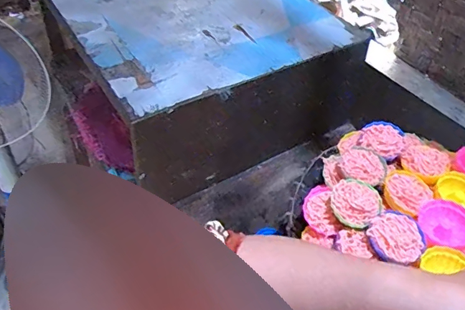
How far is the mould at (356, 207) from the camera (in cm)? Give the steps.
Opposite edges: (330, 204), (382, 204)
Physical size ≈ 6.4 cm
Apparent size = 382 − 330 = 52 px
Focal length ≈ 440 px
Distance = focal length × physical size / apparent size = 440 × 6.4 / 52 = 54.2 cm
